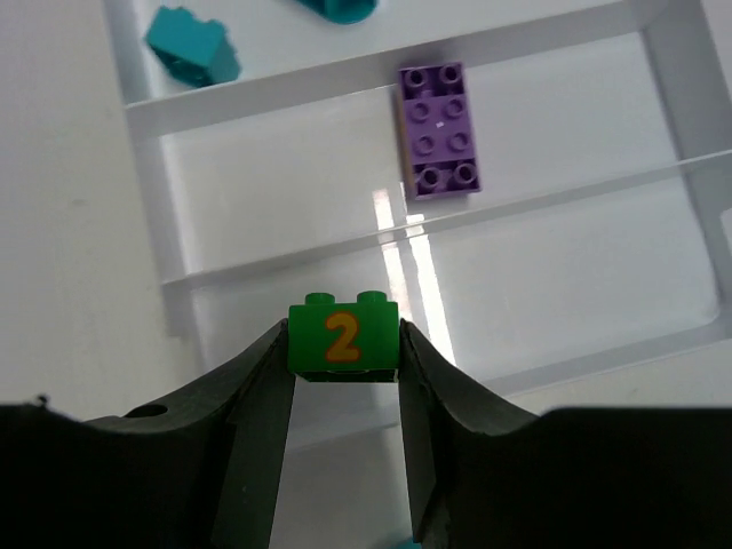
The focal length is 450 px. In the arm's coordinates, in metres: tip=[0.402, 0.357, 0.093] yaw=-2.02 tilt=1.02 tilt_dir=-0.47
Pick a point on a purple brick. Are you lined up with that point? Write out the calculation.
Purple brick: at (438, 129)
Where the gripper would land if it went straight down: (347, 331)
Gap right in the image ≈ 0.040 m
Gap up in the image ≈ 0.094 m
Image right, in the arm's axes = (cos(yaw), sin(yaw)) = (cos(-2.02), sin(-2.02)) = (-0.434, -0.901)
Image up, in the arm's axes = (-sin(yaw), cos(yaw)) = (0.901, -0.434)
Move = gap right × image right + gap up × image up = 0.040 × (-0.434, -0.901) + 0.094 × (0.901, -0.434) = (0.067, -0.077) m
New position = tip + move = (0.402, 0.357) + (0.067, -0.077) = (0.469, 0.280) m
Length of the move = √(0.067² + (-0.077)²) = 0.102 m
Lined up (within 0.02 m)? 0.102 ≥ 0.02, so no
